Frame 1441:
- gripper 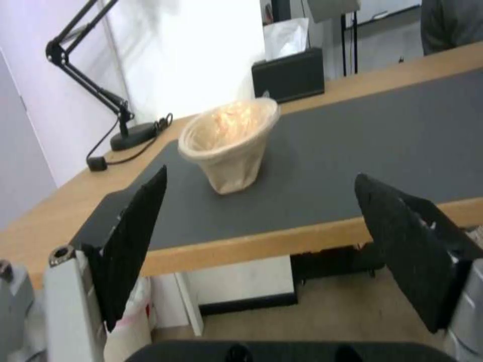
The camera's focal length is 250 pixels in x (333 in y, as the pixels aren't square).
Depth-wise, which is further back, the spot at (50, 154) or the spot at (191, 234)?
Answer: The spot at (50, 154), by depth.
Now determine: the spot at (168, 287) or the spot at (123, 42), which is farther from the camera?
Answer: The spot at (168, 287) is farther.
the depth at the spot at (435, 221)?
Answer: I'd say 8.0 cm.
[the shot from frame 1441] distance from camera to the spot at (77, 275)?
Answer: Somewhere near 6.9 cm.
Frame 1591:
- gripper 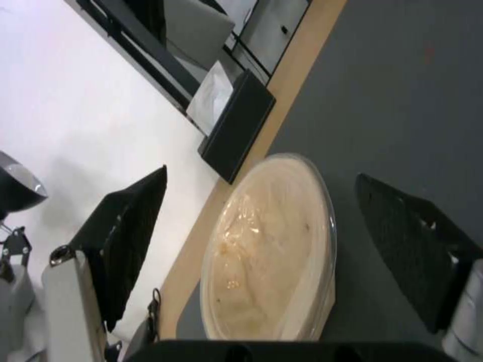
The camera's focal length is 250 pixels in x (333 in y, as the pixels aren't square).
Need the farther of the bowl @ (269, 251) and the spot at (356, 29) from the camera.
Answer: The spot at (356, 29) is the farther one.
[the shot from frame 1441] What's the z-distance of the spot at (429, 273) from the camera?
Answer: Its depth is about 7.8 cm.
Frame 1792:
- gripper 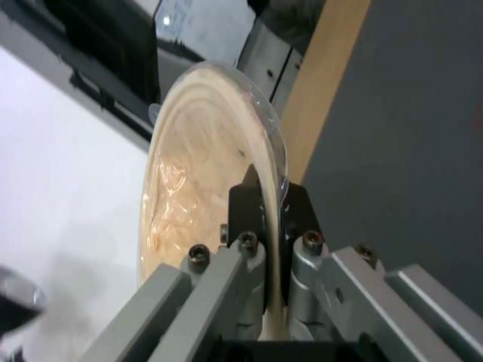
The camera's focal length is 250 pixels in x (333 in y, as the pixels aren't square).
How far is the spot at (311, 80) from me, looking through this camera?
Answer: Roughly 64.2 cm.
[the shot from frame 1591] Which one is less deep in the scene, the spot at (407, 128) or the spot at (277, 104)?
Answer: The closer one is the spot at (407, 128).
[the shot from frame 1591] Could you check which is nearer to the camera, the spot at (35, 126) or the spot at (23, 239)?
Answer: The spot at (23, 239).
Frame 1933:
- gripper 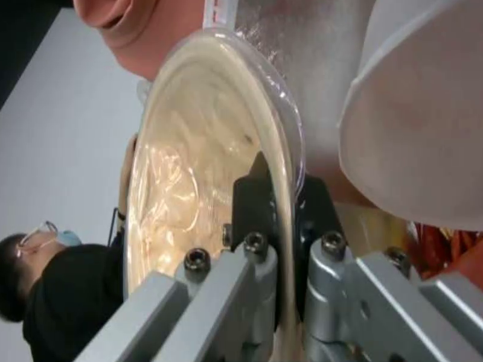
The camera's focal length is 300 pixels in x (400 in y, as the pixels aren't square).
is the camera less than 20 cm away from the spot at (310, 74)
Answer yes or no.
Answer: No.
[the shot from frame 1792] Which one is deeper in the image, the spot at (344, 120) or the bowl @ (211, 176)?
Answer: The spot at (344, 120), it's more distant.
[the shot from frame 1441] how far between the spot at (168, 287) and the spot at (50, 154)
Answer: Around 65.3 cm.
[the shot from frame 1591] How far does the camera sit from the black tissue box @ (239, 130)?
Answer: 57.8 cm.
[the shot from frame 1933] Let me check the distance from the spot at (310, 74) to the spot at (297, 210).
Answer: Looks like 24.1 cm.
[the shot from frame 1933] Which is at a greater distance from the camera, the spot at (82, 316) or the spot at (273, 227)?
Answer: The spot at (82, 316), by depth.
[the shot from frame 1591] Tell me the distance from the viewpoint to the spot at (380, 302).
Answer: It's 18.3 cm away.
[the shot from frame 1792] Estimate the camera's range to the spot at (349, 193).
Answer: Depth: 34.7 cm.
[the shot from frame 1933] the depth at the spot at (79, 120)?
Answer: About 338.5 cm from the camera.
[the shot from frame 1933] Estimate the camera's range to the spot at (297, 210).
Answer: 11.3 cm.
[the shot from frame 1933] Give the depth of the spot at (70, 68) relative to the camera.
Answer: The spot at (70, 68) sits about 368.5 cm away.
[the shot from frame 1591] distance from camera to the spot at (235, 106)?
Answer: Maybe 57.0 cm.
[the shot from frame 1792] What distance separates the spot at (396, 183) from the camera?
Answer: Depth: 28.4 cm.
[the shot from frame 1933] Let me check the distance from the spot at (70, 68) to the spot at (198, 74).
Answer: That's roughly 423.6 cm.
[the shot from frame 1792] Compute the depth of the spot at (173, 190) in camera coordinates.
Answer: It's roughly 19.0 cm from the lens.
